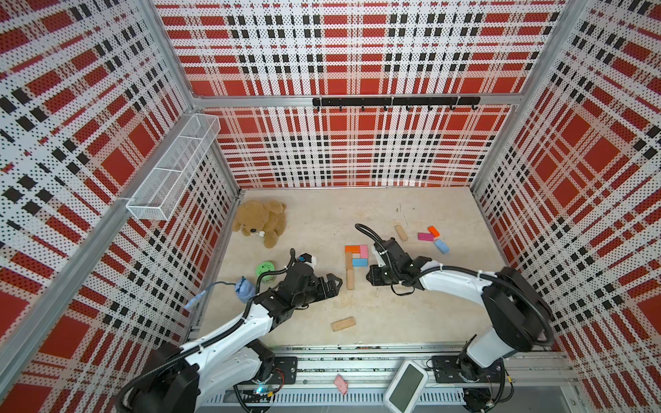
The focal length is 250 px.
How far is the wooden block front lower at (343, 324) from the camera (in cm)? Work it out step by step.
Physical size ~ 8.3 cm
Edge pixels: (331, 327), (355, 320)
Size in pixels = sqrt((355 - 331)**2 + (327 - 320)**2) = 25 px
Depth = focal length * physical size / size in pixels = 250 * 8.3 / 25 = 83.0 cm
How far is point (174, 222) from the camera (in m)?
0.837
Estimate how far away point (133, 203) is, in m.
0.630
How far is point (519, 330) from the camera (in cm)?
43.8
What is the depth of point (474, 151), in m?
1.116
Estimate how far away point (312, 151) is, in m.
1.119
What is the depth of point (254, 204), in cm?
91.4
